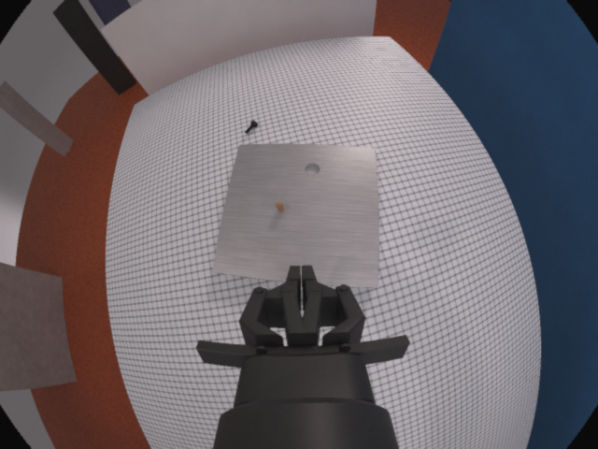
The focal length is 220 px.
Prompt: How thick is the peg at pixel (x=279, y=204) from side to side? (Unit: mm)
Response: About 8 mm

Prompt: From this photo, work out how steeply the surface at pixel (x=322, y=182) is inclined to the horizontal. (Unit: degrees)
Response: About 0 deg

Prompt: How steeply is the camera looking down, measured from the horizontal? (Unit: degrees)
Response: About 72 deg

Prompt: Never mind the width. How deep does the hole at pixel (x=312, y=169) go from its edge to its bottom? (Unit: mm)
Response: About 4 mm

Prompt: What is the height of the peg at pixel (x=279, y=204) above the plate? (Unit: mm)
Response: About 12 mm

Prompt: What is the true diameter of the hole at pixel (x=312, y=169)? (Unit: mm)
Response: About 17 mm

